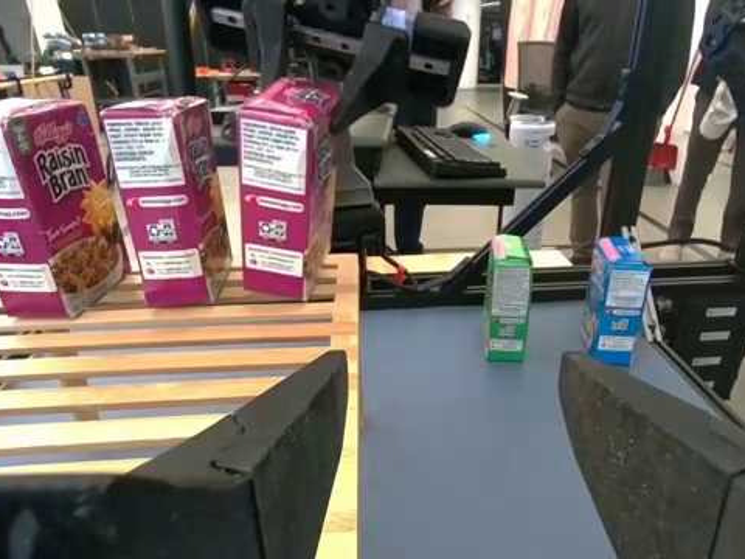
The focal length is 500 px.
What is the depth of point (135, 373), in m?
0.26
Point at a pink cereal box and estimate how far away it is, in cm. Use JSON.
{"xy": [17, 142], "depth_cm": 26.6}
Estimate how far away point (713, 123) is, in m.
2.16
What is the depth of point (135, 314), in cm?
31.3
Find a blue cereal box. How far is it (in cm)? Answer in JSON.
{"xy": [620, 270], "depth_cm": 50.0}
